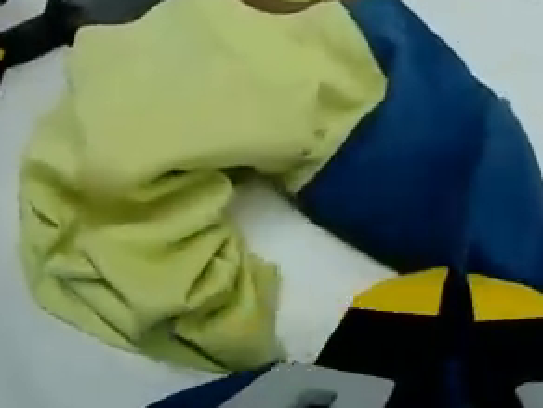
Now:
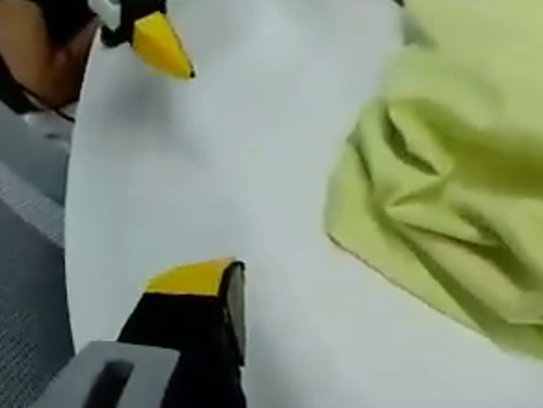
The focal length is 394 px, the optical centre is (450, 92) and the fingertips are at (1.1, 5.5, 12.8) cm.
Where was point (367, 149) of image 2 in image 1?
[26, 217]
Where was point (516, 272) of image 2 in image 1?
[121, 298]
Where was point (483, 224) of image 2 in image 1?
[92, 262]
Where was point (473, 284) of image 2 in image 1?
[108, 314]
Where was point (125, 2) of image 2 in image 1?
out of view
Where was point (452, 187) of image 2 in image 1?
[80, 231]
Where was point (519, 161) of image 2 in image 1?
[106, 196]
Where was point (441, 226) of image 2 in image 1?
[74, 271]
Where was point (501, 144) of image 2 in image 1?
[89, 186]
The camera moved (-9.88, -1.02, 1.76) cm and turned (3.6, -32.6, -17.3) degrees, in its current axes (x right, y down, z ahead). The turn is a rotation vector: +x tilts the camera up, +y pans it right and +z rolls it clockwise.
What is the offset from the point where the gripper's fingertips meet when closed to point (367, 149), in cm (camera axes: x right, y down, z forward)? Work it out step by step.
In image 1: (26, 217)
Lens distortion: too large to triangulate
Estimated depth ≈ 18.0 cm
Right of the camera = (x - centre x) × depth / focal length = (367 - 450) × 18.0 / 394 = -3.8 cm
Down from the camera = (y - centre y) × depth / focal length = (149 - 92) × 18.0 / 394 = 2.6 cm
From the fingertips = (right, down, depth) - fingertips = (-3.8, 2.6, 18.0) - (1.1, 5.5, 12.8) = (-4.9, -2.9, 5.2) cm
Between the fingers? no
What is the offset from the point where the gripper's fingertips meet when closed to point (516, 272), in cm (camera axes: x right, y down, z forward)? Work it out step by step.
In image 1: (121, 298)
Lens distortion: too large to triangulate
Estimated depth ≈ 14.3 cm
Right of the camera ≈ 2.6 cm
Down from the camera ≈ 7.1 cm
From the fingertips = (right, down, depth) - fingertips = (2.6, 7.1, 14.3) - (1.1, 5.5, 12.8) = (1.5, 1.6, 1.5) cm
Between the fingers? no
